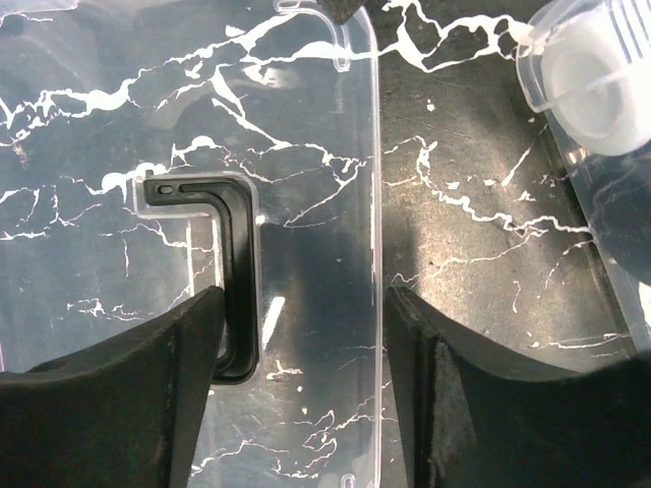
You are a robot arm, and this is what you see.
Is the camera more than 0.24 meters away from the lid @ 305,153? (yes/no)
No
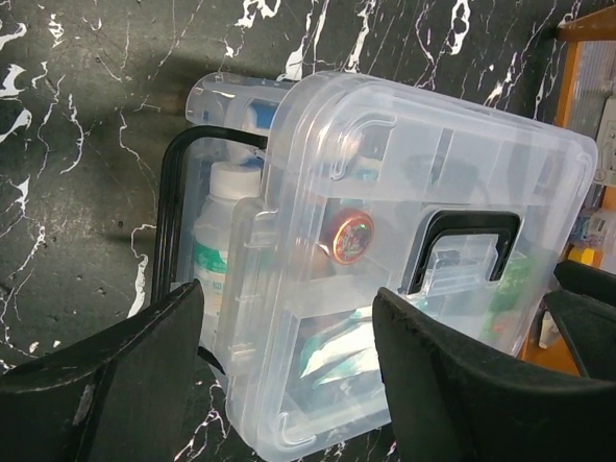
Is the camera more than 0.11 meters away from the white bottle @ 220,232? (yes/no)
Yes
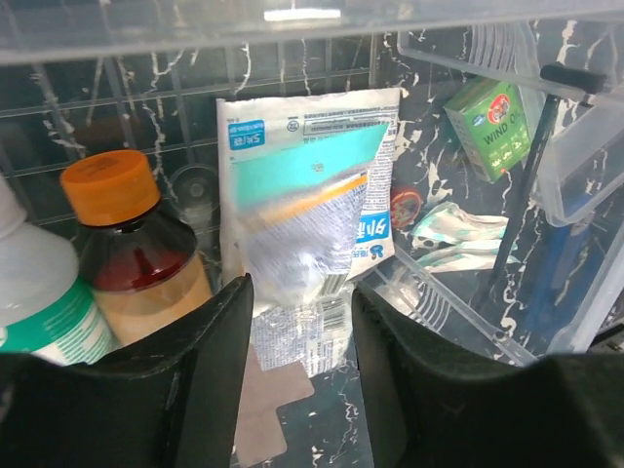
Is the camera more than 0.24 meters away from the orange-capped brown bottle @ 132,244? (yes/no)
No
